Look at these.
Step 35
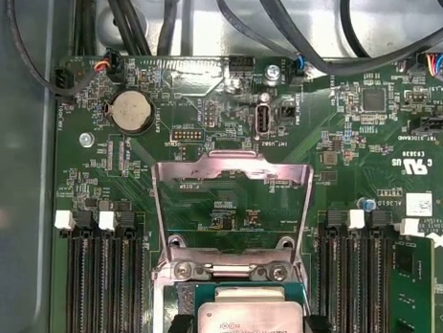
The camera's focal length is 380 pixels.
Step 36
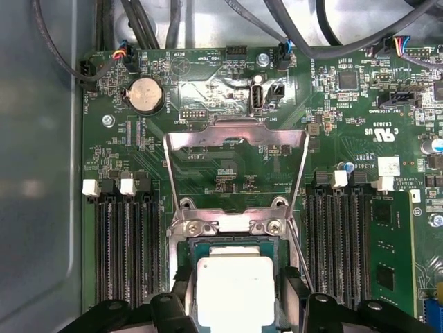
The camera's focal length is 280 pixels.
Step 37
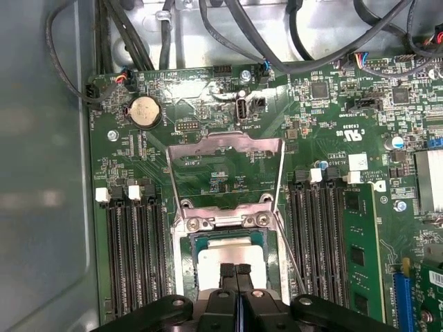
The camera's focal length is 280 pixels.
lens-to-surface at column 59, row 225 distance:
15 centimetres
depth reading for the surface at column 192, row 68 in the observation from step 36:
17 centimetres
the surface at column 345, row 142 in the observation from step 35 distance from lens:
19 centimetres
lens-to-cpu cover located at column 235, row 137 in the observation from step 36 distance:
16 centimetres
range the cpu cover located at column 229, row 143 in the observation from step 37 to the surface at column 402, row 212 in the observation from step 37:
13 centimetres
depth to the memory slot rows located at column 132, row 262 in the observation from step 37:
18 centimetres
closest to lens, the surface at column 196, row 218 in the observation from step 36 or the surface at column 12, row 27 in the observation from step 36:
the surface at column 12, row 27 in the observation from step 36
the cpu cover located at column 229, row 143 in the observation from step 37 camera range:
18 centimetres
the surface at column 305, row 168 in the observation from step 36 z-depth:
16 centimetres
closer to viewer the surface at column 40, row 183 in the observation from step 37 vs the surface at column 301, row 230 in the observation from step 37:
the surface at column 40, row 183 in the observation from step 37
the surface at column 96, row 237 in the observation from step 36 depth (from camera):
16 centimetres
